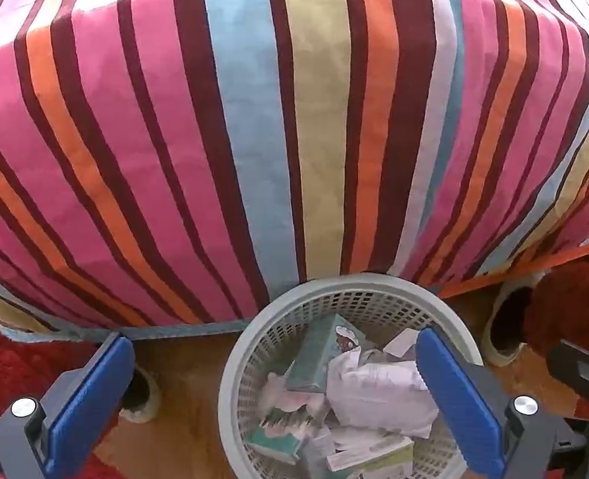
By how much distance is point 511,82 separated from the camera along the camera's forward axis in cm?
17.8

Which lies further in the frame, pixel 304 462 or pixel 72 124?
pixel 304 462

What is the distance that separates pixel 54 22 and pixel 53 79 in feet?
0.106

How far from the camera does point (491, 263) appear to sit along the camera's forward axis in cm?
38.1

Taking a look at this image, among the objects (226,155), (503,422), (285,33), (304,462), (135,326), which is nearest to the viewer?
(503,422)

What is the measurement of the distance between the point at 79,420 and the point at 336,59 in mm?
185

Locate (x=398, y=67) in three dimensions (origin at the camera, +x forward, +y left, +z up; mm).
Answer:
(170, -58, 94)

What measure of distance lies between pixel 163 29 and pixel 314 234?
186 mm

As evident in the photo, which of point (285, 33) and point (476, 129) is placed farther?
point (476, 129)

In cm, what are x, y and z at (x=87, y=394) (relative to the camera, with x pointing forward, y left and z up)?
(7.4, 5.4, -4.1)

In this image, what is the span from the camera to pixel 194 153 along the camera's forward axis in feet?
0.652

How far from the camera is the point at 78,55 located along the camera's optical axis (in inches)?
5.30

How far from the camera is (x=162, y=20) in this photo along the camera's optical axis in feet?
0.436

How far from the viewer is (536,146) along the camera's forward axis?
0.734 feet

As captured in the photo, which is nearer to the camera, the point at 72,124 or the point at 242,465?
the point at 72,124

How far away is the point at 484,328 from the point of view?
0.501 meters

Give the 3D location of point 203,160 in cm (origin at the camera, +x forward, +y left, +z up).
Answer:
(20.4, 5.5, 4.8)

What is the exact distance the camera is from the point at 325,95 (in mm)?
179

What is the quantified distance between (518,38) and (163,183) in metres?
0.247

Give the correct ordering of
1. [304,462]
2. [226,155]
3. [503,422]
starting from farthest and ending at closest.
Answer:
[304,462], [226,155], [503,422]

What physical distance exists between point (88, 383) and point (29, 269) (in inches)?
10.77

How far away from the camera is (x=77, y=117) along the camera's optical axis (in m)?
0.162

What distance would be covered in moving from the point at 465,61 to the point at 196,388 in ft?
1.807
